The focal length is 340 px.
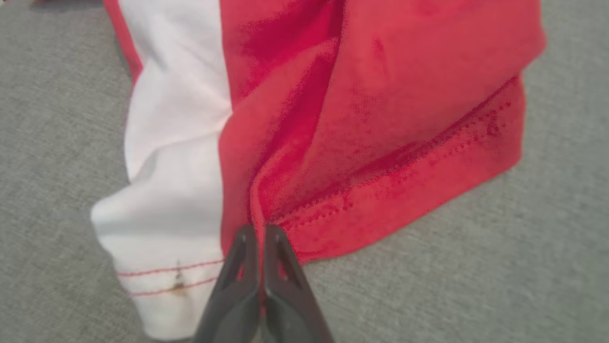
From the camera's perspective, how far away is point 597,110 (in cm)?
13.2

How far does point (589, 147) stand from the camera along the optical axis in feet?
0.400

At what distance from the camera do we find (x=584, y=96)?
134 millimetres

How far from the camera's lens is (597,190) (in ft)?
0.375

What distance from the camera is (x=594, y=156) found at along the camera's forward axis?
121mm

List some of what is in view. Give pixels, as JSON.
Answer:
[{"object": "garment", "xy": [368, 83]}]

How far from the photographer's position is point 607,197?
0.114 metres

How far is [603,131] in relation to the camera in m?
0.127
